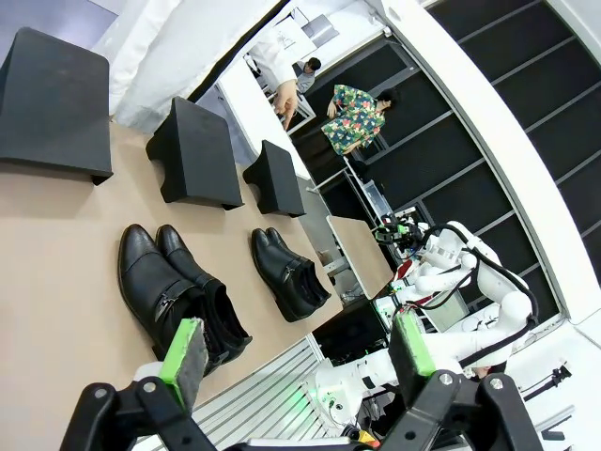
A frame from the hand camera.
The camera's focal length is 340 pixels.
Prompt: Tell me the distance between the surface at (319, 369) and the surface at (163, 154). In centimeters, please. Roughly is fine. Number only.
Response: 82

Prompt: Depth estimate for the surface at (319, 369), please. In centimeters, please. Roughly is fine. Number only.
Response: 107

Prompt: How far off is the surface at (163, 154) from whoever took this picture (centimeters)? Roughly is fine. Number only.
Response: 69

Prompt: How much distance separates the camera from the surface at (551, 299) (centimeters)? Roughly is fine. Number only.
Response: 349

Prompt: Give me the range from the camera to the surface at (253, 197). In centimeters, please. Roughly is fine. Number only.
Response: 108

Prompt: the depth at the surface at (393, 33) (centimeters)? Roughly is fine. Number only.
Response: 442

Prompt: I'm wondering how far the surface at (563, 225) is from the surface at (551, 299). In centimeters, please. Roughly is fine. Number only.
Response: 98

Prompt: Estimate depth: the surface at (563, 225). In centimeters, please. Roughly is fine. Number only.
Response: 328

